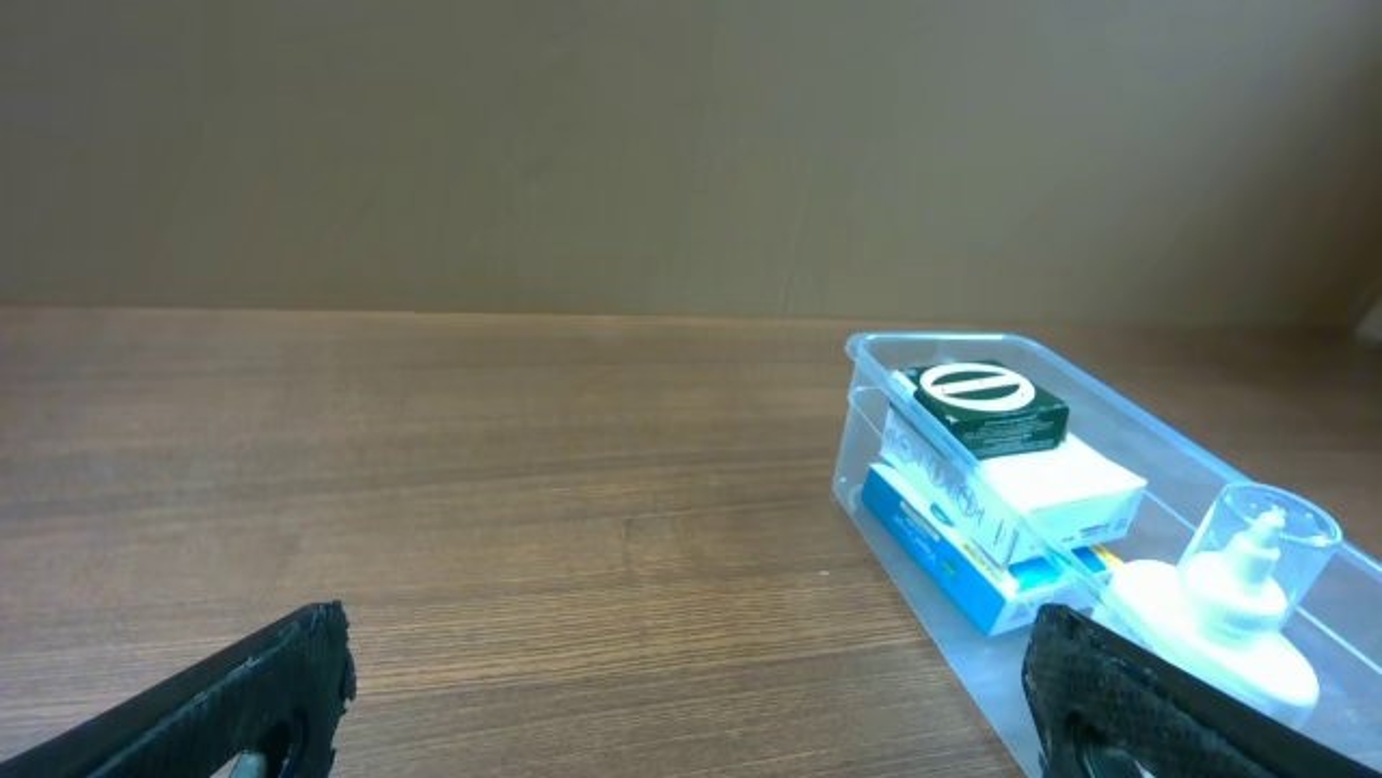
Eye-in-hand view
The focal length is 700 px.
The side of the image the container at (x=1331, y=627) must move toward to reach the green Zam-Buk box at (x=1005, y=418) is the left.
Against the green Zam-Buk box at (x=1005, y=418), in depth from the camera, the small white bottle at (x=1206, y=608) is closer.
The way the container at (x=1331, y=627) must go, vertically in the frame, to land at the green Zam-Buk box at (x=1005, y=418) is up.
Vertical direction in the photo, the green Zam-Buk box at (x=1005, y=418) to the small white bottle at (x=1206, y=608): down.
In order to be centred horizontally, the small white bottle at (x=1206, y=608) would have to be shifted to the left.
